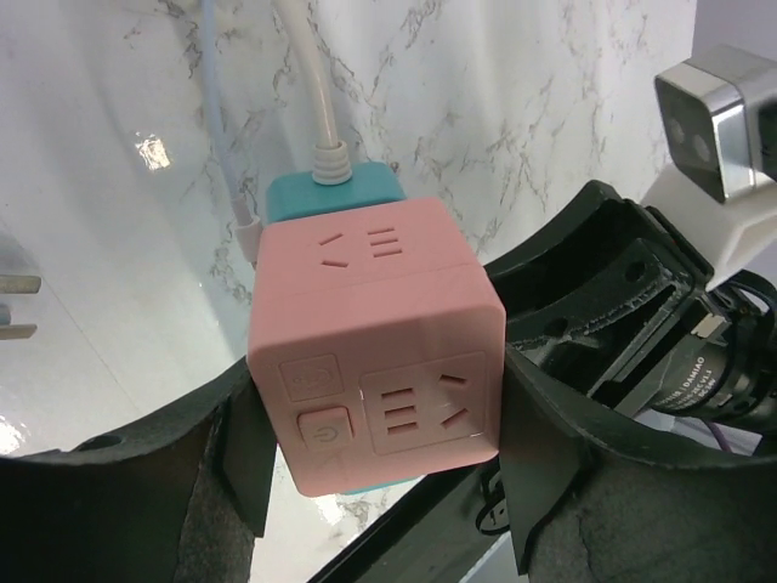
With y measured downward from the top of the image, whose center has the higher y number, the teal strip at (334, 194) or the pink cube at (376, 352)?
The pink cube.
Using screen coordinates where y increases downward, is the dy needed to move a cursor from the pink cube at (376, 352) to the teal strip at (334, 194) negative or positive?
Negative.
